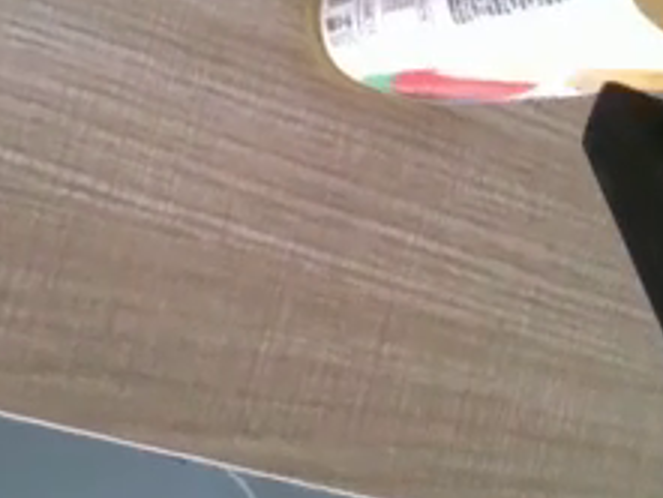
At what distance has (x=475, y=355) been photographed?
12.85 inches

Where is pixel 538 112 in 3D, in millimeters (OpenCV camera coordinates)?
(64, -45, 332)

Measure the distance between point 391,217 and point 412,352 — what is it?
4.2 cm

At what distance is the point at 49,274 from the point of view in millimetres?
256

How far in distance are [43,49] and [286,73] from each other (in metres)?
0.072

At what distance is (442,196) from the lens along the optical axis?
0.316 meters

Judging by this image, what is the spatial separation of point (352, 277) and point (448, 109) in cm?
6.1

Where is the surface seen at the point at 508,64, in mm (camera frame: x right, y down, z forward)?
(38, -41, 225)

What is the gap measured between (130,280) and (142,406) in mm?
36

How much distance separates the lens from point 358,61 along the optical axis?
0.268m

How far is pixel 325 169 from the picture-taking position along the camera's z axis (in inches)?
11.62

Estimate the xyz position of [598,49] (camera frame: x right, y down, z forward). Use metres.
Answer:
(0.050, -0.039, 0.199)

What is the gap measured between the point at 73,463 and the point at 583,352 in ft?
2.335

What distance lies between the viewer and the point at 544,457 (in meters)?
0.342

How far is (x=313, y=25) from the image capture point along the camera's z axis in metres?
0.289

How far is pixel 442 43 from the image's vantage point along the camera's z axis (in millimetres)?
233

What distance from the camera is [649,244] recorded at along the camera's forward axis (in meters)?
0.121

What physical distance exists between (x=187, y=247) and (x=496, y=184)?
106mm
